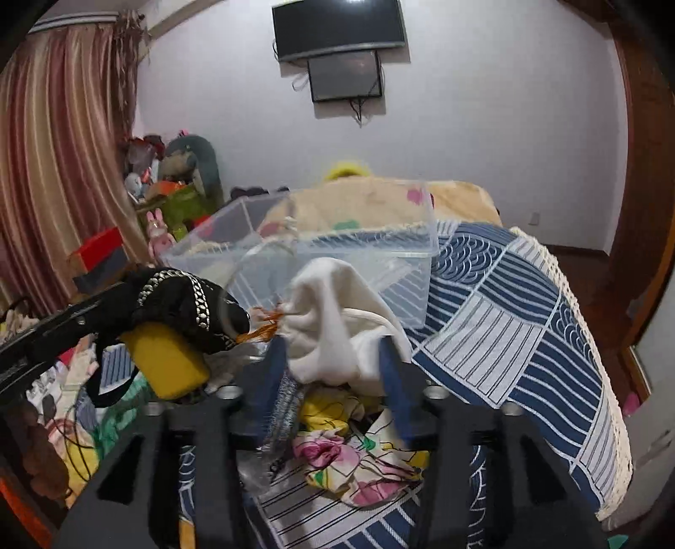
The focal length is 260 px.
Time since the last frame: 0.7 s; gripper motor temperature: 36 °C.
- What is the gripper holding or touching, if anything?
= A piece of white cloth
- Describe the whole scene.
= A gripper is working over a bed or table covered with a blue and white patterned cloth, with a clear plastic bin and a jumble of fabric items on it. Striped curtains and a pile of toys and other belongings are on the left, and a wooden door frame is on the right. Two dark screens are mounted on the pale wall at the back.
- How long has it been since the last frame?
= It has been 0.7 s since the last frame.
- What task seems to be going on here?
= Sorting or tidying fabric items
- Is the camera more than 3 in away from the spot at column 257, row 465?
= Yes
